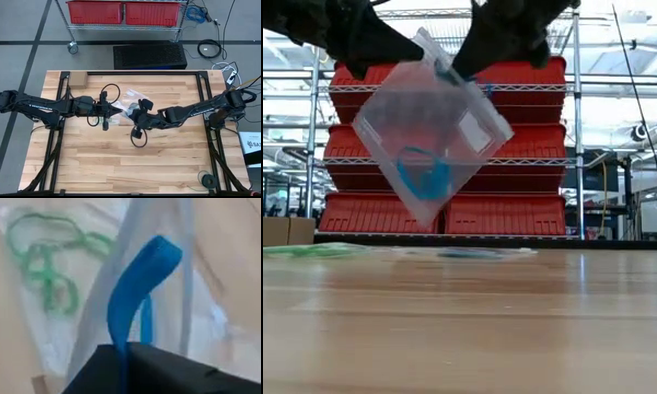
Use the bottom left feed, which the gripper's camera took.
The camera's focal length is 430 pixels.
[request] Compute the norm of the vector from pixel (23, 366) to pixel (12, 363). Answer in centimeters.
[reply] 0.8 centimeters
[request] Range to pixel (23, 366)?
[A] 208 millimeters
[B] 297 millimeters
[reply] B
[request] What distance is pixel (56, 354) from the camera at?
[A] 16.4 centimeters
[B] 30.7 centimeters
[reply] B
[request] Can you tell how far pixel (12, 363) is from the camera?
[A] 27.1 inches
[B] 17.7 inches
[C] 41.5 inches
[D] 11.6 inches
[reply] D
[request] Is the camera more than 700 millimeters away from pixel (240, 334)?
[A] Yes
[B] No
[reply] B
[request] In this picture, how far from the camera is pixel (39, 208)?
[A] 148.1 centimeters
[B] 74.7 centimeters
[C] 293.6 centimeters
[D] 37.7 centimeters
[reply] D
